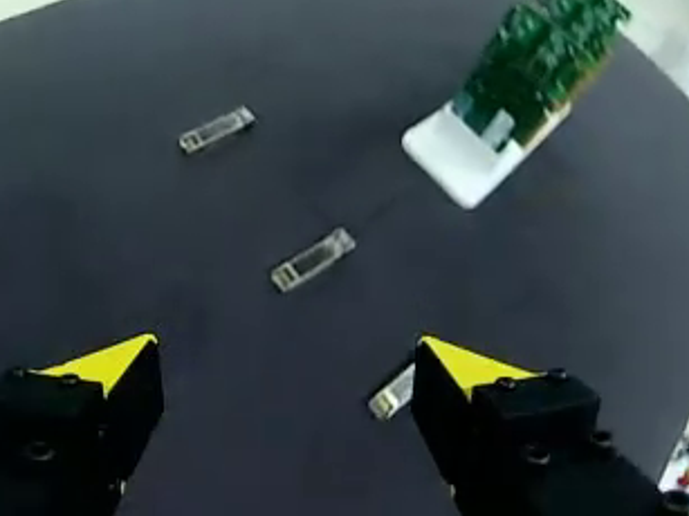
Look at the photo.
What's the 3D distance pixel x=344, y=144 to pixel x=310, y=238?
9 cm.
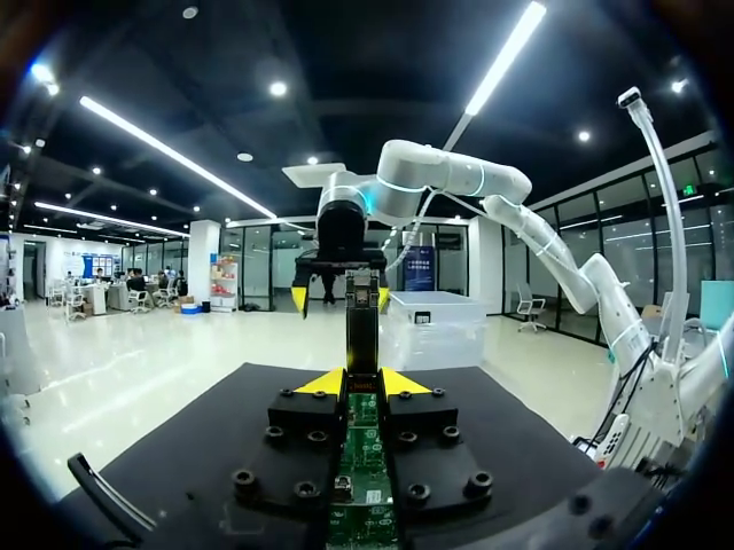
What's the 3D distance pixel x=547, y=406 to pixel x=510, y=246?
443 cm.
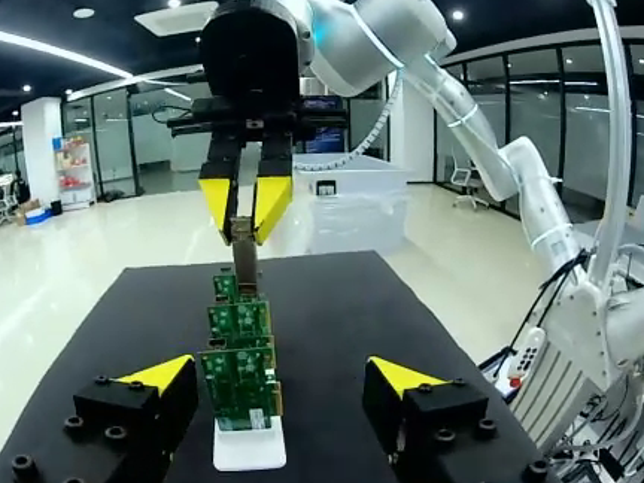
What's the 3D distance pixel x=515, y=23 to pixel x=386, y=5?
420 cm.
